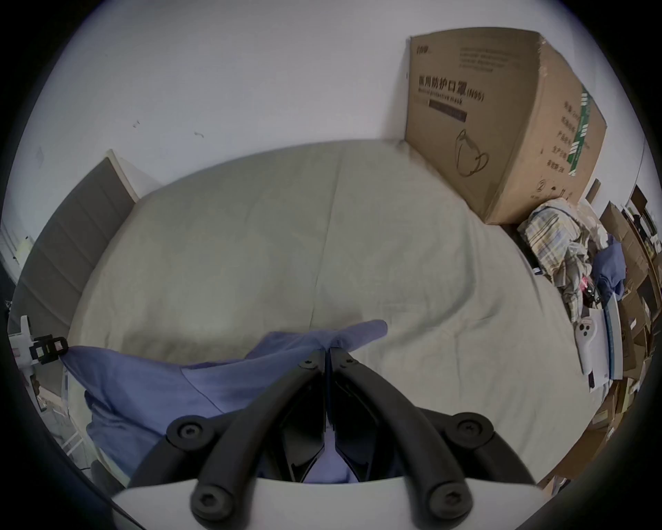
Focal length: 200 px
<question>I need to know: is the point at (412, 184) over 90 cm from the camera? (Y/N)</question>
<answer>N</answer>
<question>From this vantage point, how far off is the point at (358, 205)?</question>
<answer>The camera is 0.432 m from the point at (358, 205).</answer>
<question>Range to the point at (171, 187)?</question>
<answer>Somewhere near 0.678 m.</answer>
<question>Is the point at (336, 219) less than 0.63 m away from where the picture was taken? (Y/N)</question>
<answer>Y</answer>
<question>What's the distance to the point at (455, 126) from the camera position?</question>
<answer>0.395 m from the camera.</answer>
